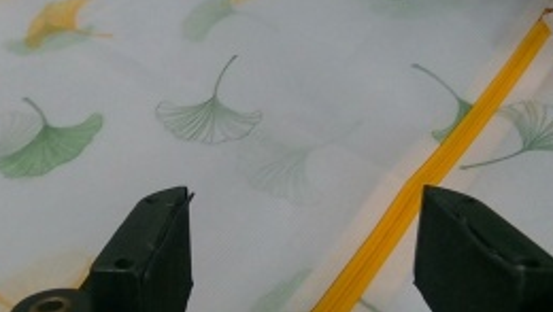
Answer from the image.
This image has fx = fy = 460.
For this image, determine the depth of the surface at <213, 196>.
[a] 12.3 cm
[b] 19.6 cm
[b]
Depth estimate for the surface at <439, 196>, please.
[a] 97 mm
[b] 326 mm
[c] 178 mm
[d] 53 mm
[a]
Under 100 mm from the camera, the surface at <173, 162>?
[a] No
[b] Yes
[a]
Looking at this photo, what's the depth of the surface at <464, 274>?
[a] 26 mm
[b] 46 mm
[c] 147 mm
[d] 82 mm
[d]
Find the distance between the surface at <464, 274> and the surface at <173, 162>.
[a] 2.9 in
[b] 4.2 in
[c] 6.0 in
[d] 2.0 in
[c]
